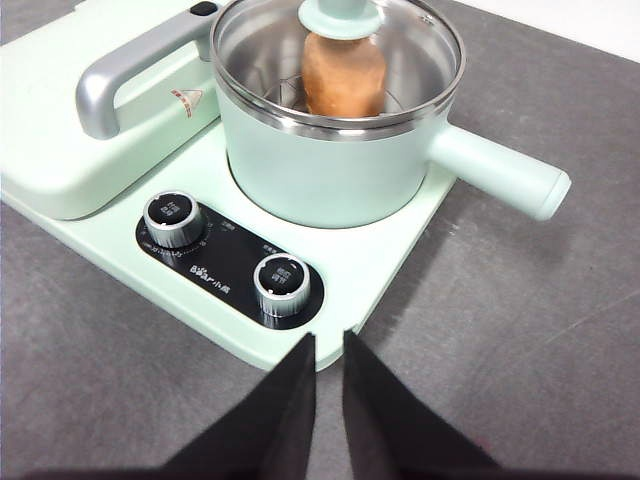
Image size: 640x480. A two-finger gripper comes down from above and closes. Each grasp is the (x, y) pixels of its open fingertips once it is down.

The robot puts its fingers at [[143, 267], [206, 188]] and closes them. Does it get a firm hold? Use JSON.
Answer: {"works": false, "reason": "blocked"}

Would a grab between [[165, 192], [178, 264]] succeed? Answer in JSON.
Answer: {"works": true}

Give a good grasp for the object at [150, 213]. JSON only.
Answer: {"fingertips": [[141, 204], [211, 249]]}

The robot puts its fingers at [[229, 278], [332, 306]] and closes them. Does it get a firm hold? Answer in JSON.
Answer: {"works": true}

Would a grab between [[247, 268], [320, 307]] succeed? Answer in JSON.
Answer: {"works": true}

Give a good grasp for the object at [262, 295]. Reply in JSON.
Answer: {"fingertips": [[236, 290], [325, 288]]}

